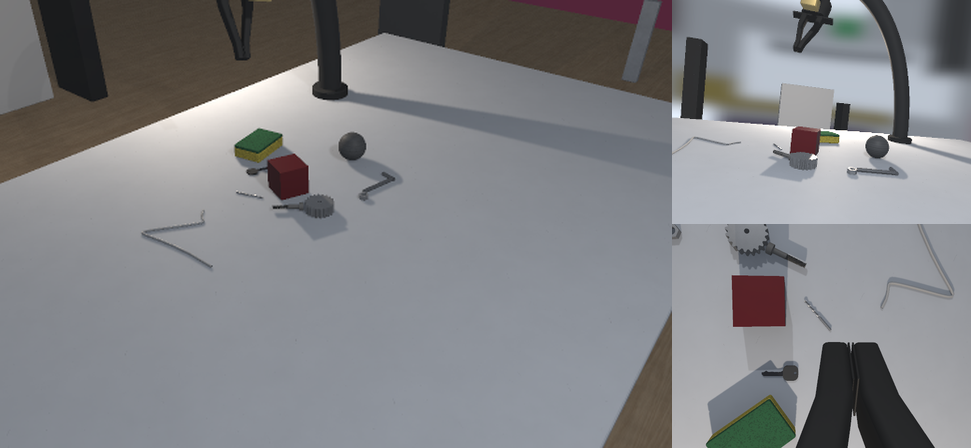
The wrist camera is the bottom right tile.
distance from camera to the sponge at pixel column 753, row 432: 12 inches
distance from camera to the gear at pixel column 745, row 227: 12 inches
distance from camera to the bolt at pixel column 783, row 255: 13 inches
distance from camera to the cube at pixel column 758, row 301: 11 inches
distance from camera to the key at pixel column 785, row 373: 13 inches
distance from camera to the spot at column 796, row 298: 13 inches
